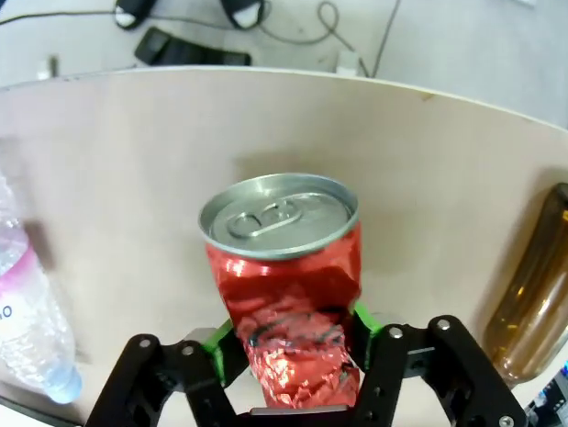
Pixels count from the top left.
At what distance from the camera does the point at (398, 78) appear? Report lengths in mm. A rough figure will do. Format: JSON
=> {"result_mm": 905}
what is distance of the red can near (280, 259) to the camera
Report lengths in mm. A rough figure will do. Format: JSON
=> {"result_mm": 98}
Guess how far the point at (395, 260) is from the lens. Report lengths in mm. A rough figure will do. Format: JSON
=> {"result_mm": 162}
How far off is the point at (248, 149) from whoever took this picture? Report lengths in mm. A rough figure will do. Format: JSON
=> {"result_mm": 133}
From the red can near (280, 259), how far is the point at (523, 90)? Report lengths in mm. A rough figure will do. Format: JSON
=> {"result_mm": 1259}
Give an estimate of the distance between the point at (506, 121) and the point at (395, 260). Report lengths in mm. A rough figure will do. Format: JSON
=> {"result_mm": 88}
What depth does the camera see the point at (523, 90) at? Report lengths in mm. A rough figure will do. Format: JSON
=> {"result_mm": 910}
